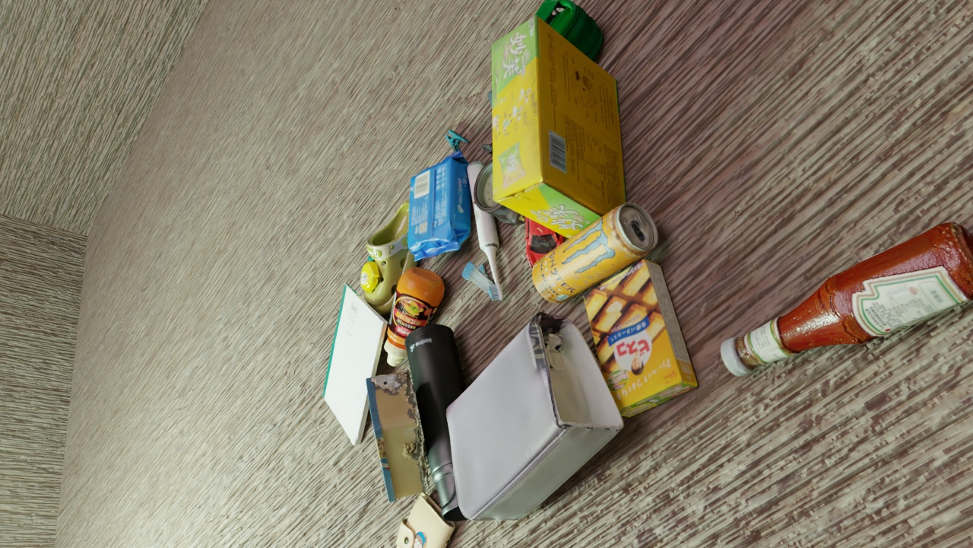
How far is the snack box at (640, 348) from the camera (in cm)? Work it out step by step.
Edges: (617, 273), (659, 404)
Actual size across the line of sight ≈ 14.1 cm
Size in pixels = √((659 − 617)² + (404 − 273)²) = 138 px
Focal length ≈ 700 px
Depth = focal length × actual size / size in pixels = 700 × 14.1 / 138 = 71.5 cm
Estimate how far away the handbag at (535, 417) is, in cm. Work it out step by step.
Edges: (456, 494), (594, 356)
Actual size across the line of sight ≈ 20.7 cm
Size in pixels = √((594 − 456)² + (494 − 356)²) = 195 px
Depth = focal length × actual size / size in pixels = 700 × 20.7 / 195 = 74.3 cm
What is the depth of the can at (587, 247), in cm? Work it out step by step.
Edges: (539, 292), (651, 217)
Actual size across the line of sight ≈ 14.7 cm
Size in pixels = √((651 − 539)² + (292 − 217)²) = 135 px
Depth = focal length × actual size / size in pixels = 700 × 14.7 / 135 = 76.2 cm
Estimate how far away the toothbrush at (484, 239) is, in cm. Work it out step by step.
Edges: (475, 161), (498, 300)
Actual size across the line of sight ≈ 19.1 cm
Size in pixels = √((498 − 475)² + (300 − 161)²) = 141 px
Depth = focal length × actual size / size in pixels = 700 × 19.1 / 141 = 94.8 cm
